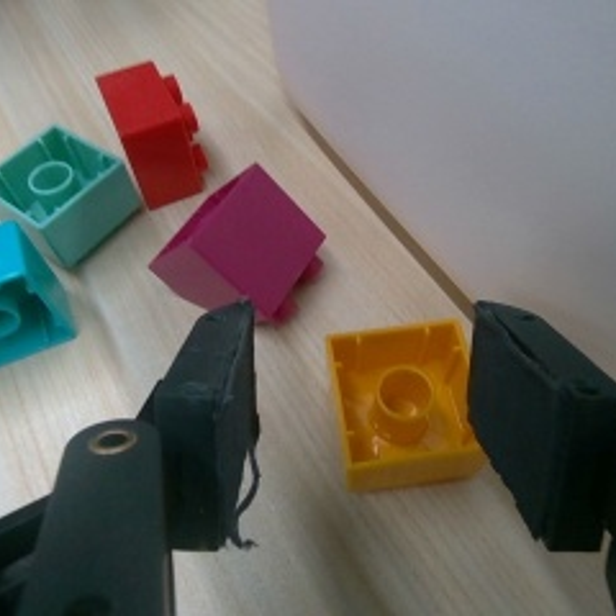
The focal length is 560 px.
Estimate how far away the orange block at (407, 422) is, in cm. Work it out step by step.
True size ~ 3.6 cm
Edge pixels: (394, 330), (417, 483)
Size in the image = sqrt((417 - 394)**2 + (483 - 330)**2) = 155 px
Distance from the camera = focal length * true size / size in the image = 560 * 3.6 / 155 = 13.0 cm
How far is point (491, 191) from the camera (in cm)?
11.3
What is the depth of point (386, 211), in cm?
17.9
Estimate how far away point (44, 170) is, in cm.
16.6
